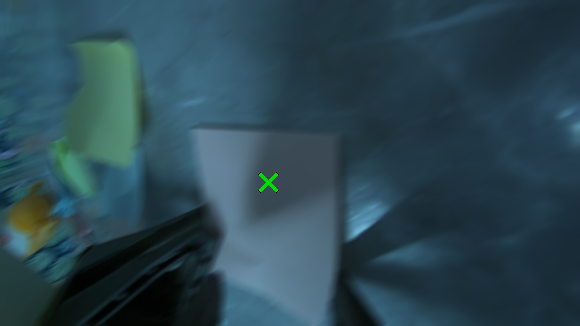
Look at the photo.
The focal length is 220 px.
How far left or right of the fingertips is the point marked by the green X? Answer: Left 1 mm
